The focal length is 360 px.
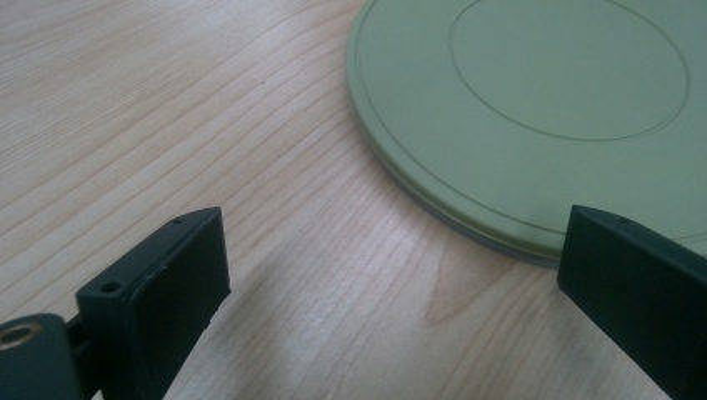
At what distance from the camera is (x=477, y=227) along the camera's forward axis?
0.110 metres

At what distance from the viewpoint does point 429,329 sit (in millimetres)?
102

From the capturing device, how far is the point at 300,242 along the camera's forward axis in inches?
4.57

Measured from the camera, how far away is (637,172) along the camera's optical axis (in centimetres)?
10.0

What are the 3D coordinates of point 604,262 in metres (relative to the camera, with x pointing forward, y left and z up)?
(0.076, -0.053, -0.013)

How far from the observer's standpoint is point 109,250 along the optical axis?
11.6cm

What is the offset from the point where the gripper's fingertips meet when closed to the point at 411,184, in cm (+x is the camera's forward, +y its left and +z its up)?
(0.4, -0.9, 1.3)

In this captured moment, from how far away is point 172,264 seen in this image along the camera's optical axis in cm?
6.6

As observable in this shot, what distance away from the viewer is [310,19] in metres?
0.171

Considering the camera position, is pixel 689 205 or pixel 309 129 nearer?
pixel 689 205

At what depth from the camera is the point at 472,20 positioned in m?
0.144

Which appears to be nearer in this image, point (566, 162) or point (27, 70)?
point (566, 162)

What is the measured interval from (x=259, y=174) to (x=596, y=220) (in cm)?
10.1

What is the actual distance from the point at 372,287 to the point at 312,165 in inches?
1.92

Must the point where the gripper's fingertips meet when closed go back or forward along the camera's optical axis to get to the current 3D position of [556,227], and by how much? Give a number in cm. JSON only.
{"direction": "back", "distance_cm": 2.0}

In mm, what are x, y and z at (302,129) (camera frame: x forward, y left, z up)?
(139, 20, 27)

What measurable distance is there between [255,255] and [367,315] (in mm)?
40

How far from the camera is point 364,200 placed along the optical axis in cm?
12.3

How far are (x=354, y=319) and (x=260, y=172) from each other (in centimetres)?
6.1

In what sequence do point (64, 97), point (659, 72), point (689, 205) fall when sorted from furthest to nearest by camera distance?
point (64, 97), point (659, 72), point (689, 205)

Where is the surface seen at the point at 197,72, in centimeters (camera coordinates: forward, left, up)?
(15.5, 6.7, 5.5)

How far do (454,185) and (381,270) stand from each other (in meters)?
0.035

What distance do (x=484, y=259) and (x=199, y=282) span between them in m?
0.081

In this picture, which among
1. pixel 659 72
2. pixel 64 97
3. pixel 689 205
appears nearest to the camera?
pixel 689 205

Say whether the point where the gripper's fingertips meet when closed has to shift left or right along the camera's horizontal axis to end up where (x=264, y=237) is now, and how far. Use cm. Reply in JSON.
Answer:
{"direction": "left", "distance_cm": 3.9}

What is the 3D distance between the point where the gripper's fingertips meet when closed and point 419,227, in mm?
12

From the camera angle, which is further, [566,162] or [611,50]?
[611,50]
